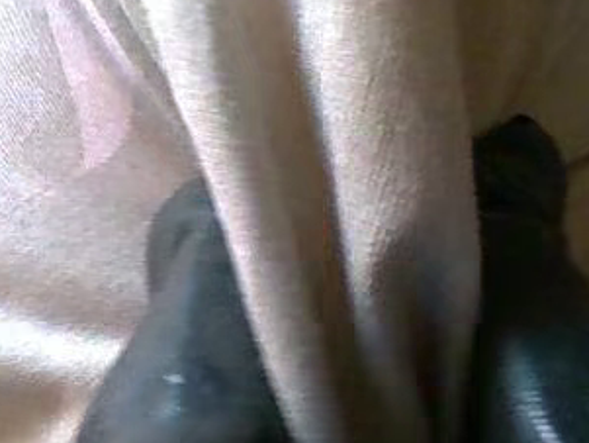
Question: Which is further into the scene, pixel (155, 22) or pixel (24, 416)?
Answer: Pixel (24, 416) is deeper.

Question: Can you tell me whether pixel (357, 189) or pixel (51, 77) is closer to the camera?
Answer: Pixel (357, 189).

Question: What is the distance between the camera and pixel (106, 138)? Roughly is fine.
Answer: Estimated at 4 inches.

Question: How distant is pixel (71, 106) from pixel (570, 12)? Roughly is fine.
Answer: They're about 2 inches apart.

